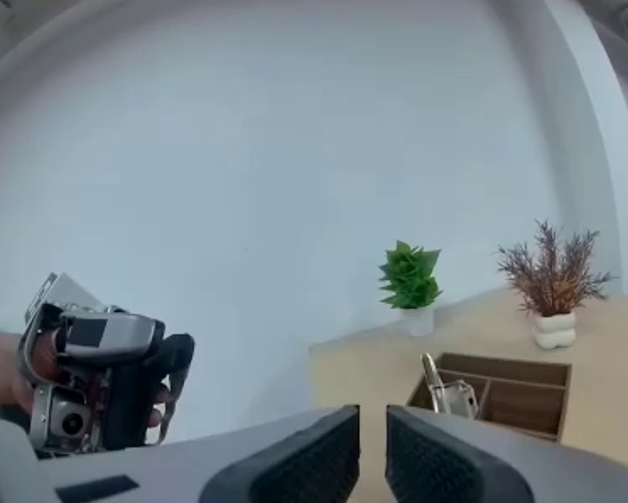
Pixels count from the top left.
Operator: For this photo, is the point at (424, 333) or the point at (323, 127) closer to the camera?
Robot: Weighing the point at (424, 333) against the point at (323, 127) for camera distance, the nearer is the point at (424, 333).
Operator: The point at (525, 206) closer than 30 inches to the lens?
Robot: No
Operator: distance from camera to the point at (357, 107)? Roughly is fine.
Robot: From the lens, the point at (357, 107) is about 37 inches away.
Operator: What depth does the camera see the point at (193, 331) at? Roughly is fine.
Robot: Looking through the camera, the point at (193, 331) is about 35 inches away.
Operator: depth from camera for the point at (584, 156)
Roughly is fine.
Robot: Seen from the camera, the point at (584, 156) lies at a depth of 33 inches.
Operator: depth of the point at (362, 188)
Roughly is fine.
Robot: By my estimate, the point at (362, 188) is 36 inches from the camera.
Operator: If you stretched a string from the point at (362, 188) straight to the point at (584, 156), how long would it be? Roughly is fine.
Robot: The vector from the point at (362, 188) to the point at (584, 156) has a length of 48 inches.
